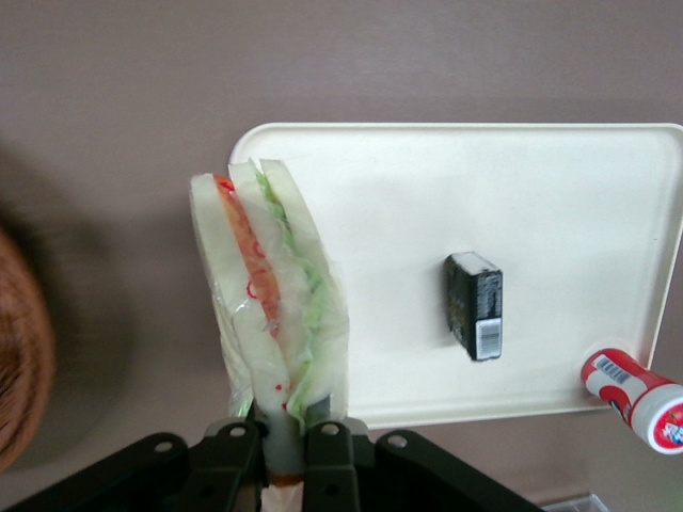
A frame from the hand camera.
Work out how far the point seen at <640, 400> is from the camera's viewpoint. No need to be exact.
34 centimeters.
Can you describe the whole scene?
A black gripper is at the bottom of the view, with a wrapped sandwich between its jaws. Behind it, a white tray on a plain greyish-brown surface holds a small dark box, and a red and white container lies at the tray's lower right corner. Part of a brown woven item shows at the left edge.
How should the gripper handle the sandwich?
Hold it gently so the soft bread and filling don't get squashed.
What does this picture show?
It shows a robot gripper at a wrapped sandwich beside a pale tray, with a small dark box and a red and white container nearby.
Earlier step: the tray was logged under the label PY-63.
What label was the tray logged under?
The tray was logged under the label PY-63.
